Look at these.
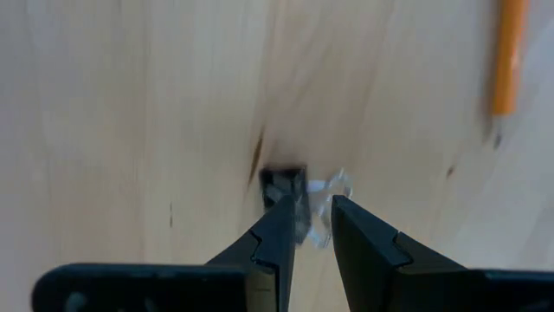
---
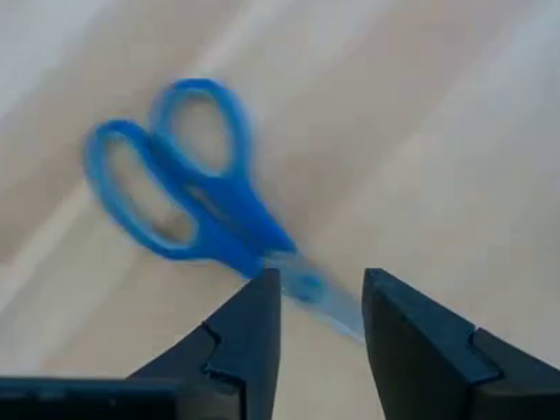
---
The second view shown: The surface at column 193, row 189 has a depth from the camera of 0.195 m.
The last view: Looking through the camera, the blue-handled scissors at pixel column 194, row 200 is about 0.195 m away.
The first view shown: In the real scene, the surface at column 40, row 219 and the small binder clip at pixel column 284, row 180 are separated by 0.122 m, point to point.
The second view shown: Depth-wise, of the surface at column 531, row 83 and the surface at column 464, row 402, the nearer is the surface at column 464, row 402.
